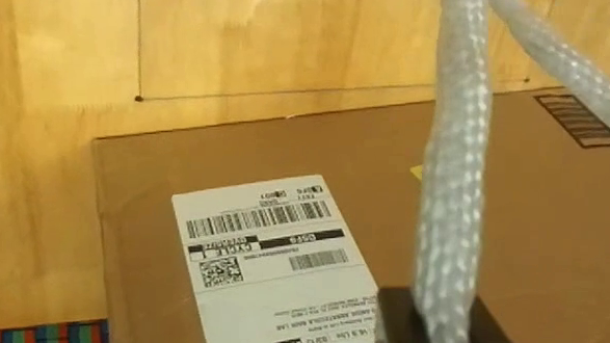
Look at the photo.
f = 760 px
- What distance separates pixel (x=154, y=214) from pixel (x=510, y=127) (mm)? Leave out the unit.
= 275
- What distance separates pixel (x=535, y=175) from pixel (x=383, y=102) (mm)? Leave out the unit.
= 131
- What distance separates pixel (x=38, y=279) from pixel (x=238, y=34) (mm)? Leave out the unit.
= 262
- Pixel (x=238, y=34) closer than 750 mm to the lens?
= Yes.
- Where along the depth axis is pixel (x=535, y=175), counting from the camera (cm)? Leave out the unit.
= 52.7
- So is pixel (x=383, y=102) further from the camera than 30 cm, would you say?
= Yes.
